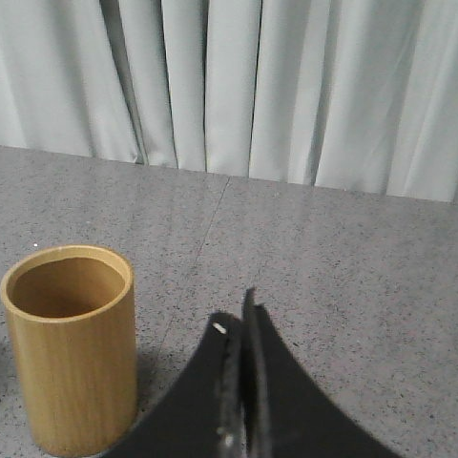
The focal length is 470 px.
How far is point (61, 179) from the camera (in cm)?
71.7
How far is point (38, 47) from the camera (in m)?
0.715
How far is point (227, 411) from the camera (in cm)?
7.3
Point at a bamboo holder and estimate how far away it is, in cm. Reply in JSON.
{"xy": [67, 296], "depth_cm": 34.9}
